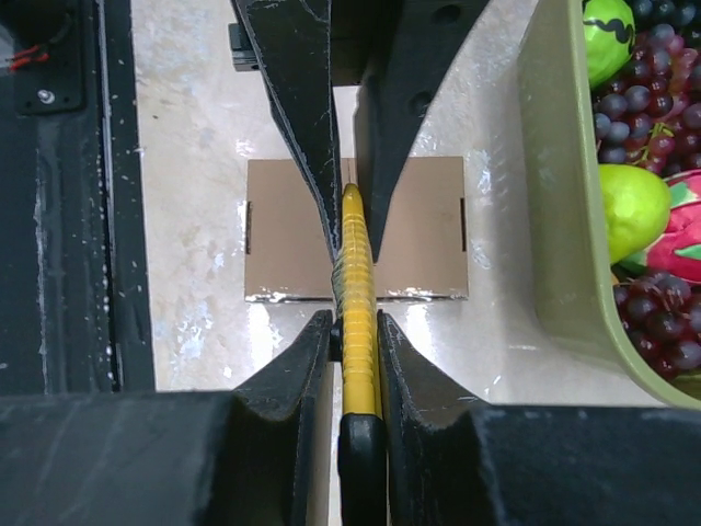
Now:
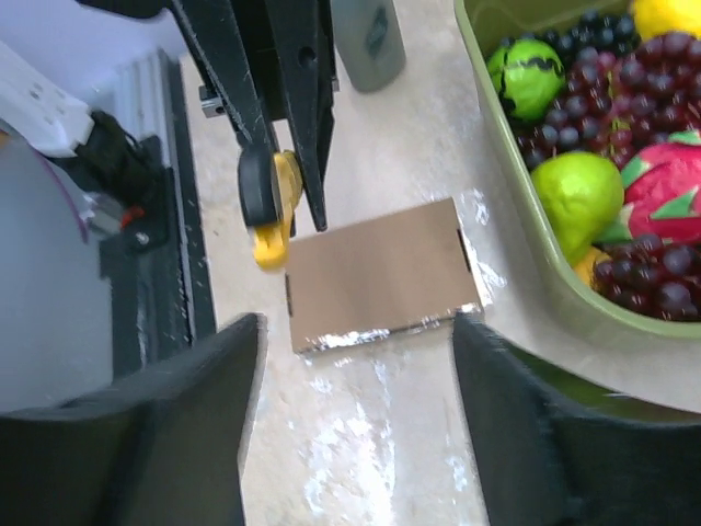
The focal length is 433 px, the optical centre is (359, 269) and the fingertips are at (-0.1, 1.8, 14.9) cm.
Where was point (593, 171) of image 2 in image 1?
[653, 197]
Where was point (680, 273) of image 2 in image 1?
[699, 331]
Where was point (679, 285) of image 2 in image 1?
[697, 345]
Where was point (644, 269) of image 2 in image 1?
[669, 319]
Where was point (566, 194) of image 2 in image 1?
[618, 215]
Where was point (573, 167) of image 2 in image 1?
[633, 185]
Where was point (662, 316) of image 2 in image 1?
[660, 365]
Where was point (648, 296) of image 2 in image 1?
[660, 345]
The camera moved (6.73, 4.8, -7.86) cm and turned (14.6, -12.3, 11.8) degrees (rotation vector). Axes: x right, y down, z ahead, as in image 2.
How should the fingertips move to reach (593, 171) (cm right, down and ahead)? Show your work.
Match in image 1: (653, 197)
Lens distortion: small
Without the rotation = (653, 197) rotated by (-14.6, 12.3, -11.8) degrees = (787, 226)
Disparity in x = 787 - 593 = 194 px
Pixels from centre = 787 - 359 = 428 px
Depth = (focal length × move right - pixels from centre × move ahead) / disparity = (433 × 6.73 - 428 × (-7.86)) / 194 = (2914.09 - (-3364.08)) / 194 = 6278.17 / 194 = 32.4 cm
Right of the camera ≈ 17.8 cm
Down from the camera ≈ -7.4 cm
From the fingertips = (right, down, depth) - fingertips = (17.8, -7.4, 32.4) - (-0.1, 1.8, 14.9) = (17.9, -9.2, 17.5) cm
Between the fingers? no
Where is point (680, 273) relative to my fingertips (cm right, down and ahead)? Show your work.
Match in image 1: (699, 331)
Lens distortion: small
Without the rotation = (699, 331) rotated by (-14.6, 12.3, -11.8) degrees = (933, 373)
Disparity in x = 933 - 680 = 253 px
Pixels from centre = 933 - 359 = 574 px
Depth = (focal length × move right - pixels from centre × move ahead) / disparity = (433 × 6.73 - 574 × (-7.86)) / 253 = (2914.09 - (-4511.64)) / 253 = 7425.73 / 253 = 29.4 cm
Right of the camera ≈ 22.2 cm
Down from the camera ≈ 0.3 cm
From the fingertips = (right, down, depth) - fingertips = (22.2, 0.3, 29.4) - (-0.1, 1.8, 14.9) = (22.3, -1.5, 14.5) cm
Between the fingers? no
